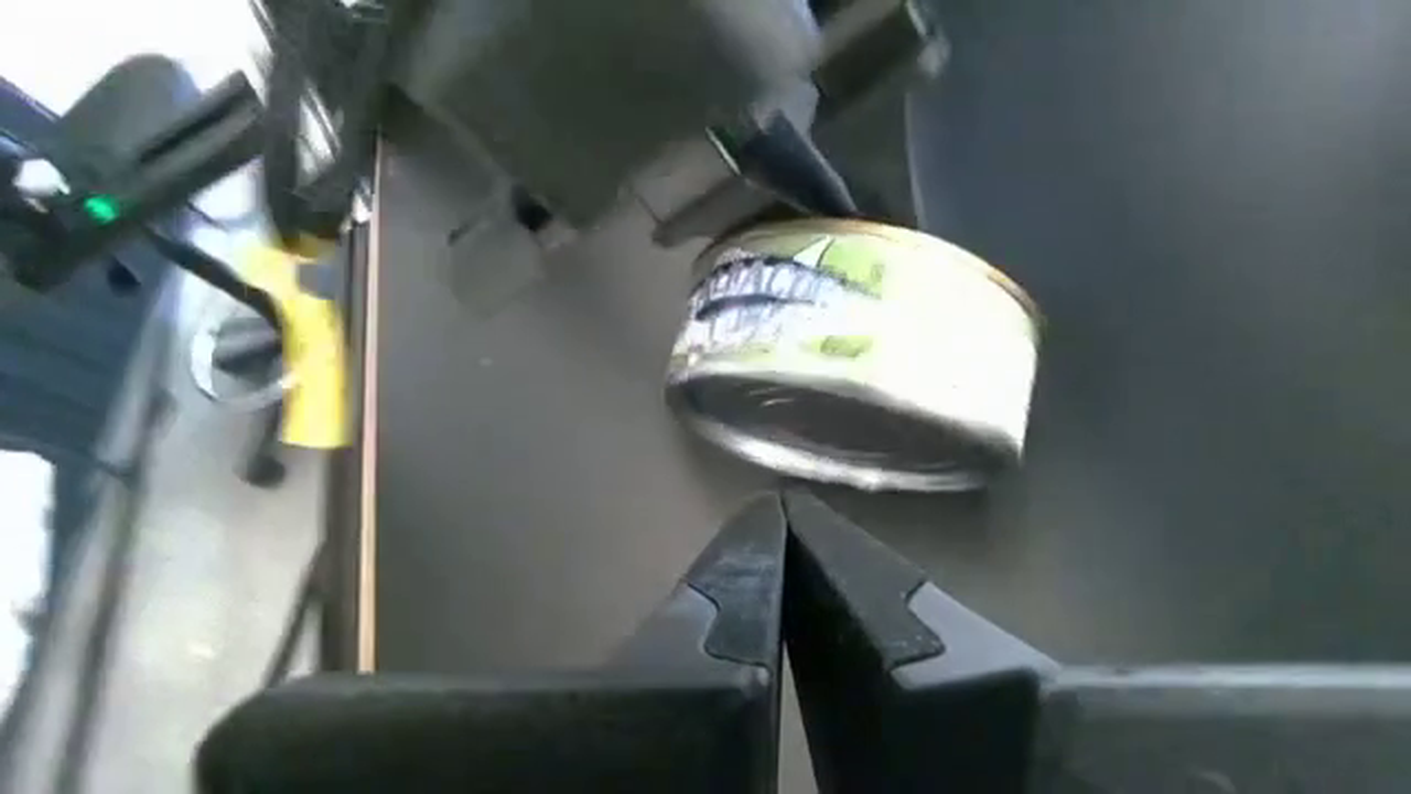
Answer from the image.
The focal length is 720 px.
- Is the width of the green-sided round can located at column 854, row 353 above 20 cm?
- no
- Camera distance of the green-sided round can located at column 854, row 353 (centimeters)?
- 14.7 cm
